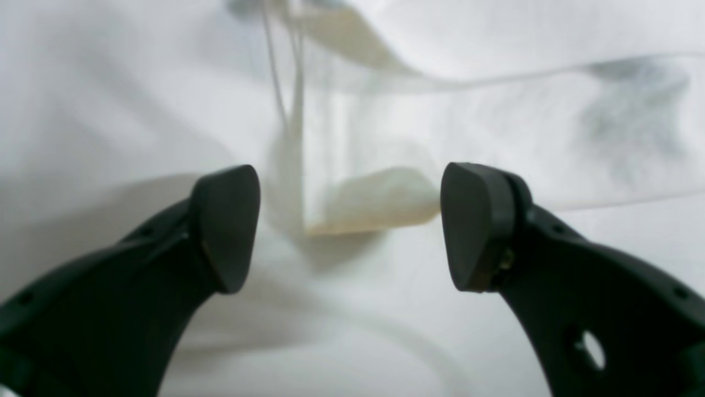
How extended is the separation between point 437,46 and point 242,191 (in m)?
0.100

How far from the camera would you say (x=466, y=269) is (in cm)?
8.1

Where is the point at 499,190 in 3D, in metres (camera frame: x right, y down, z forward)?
(0.035, -0.003, 0.074)

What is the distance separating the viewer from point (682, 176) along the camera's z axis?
126 millimetres

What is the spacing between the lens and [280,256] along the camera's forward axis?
15.3cm

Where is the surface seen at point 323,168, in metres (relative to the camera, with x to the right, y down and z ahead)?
(-0.016, -0.016, 0.141)

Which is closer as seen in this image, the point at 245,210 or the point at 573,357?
the point at 573,357

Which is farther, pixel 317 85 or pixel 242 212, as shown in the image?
pixel 317 85

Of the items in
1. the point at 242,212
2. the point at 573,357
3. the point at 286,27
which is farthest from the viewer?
the point at 286,27

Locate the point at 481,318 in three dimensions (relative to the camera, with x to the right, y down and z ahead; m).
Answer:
(0.061, 0.058, 0.148)

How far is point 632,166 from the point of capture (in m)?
0.128

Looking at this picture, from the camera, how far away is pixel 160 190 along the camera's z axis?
0.155 meters

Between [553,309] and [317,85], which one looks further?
[317,85]

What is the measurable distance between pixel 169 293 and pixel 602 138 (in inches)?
6.54

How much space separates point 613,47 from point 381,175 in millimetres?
107

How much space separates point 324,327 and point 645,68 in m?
0.185

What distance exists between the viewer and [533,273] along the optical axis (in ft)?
0.235

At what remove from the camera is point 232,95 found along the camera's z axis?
14.1 cm

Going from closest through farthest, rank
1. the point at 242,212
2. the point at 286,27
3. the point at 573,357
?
the point at 573,357
the point at 242,212
the point at 286,27

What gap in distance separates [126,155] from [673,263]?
270 mm

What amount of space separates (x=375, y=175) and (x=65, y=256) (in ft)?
0.612

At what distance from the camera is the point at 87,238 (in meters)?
0.167

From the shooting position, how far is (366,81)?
13.2cm
